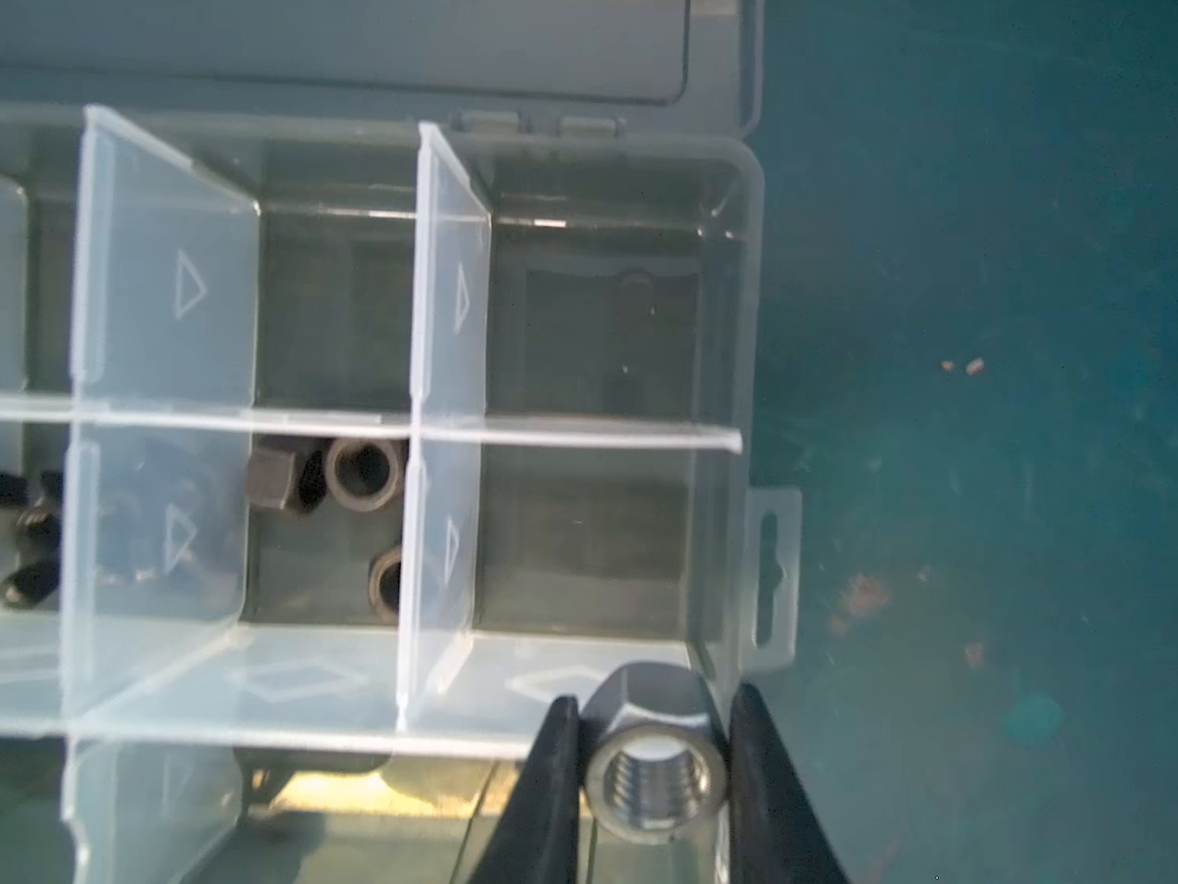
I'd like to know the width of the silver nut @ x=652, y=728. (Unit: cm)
2.1 cm
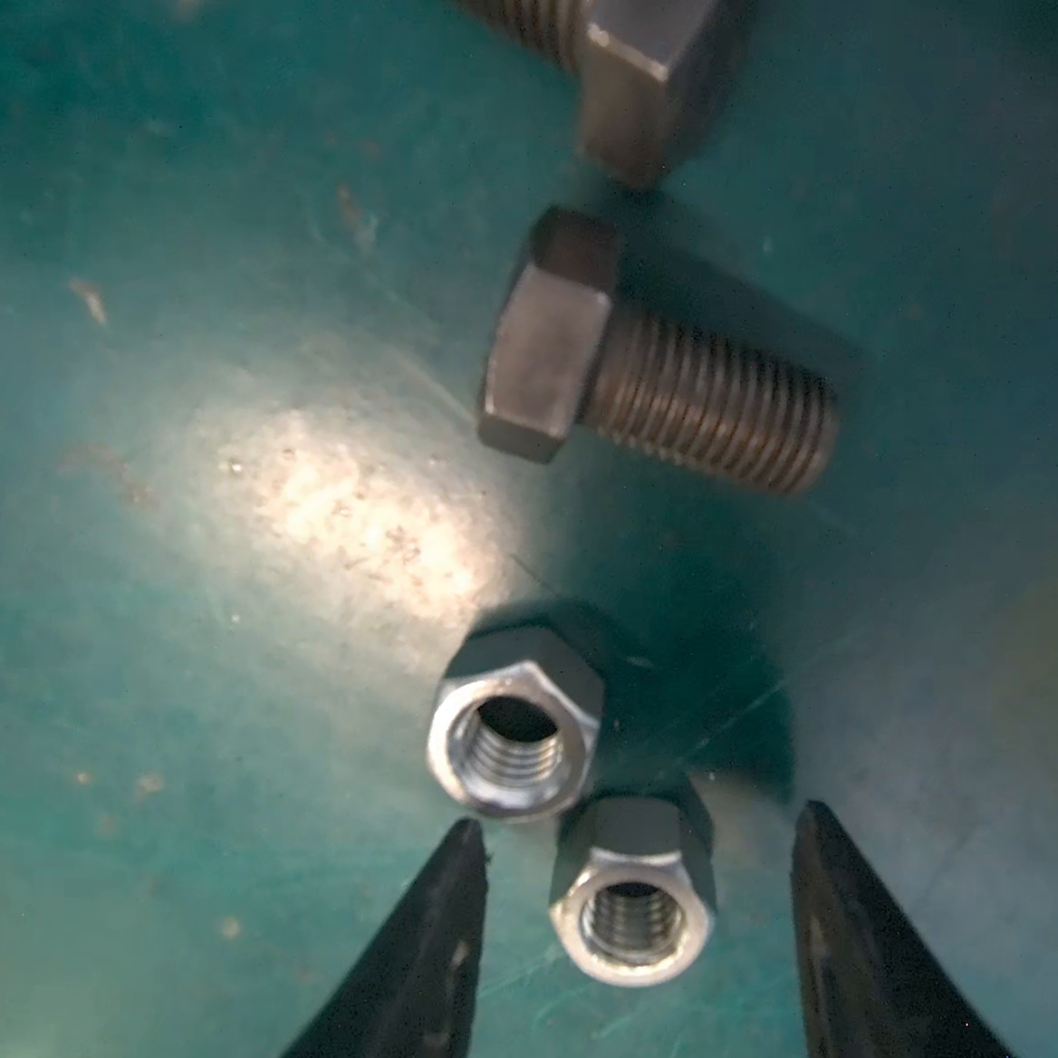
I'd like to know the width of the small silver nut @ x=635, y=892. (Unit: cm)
2.5 cm
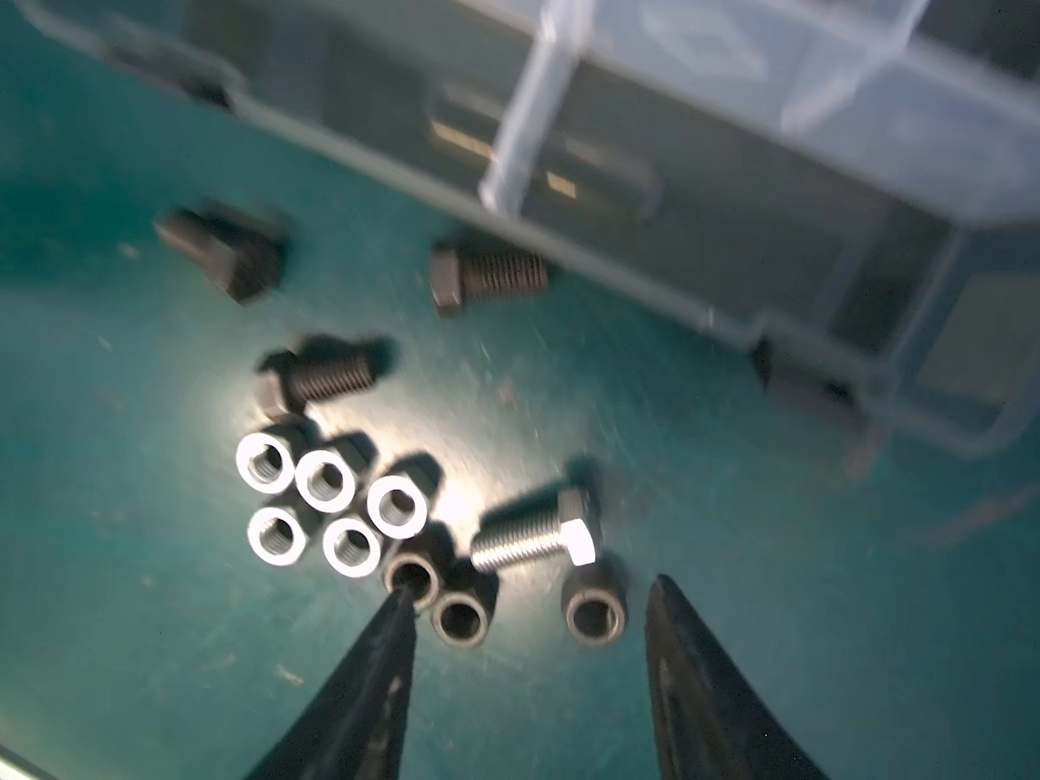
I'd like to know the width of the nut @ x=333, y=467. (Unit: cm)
2.7 cm
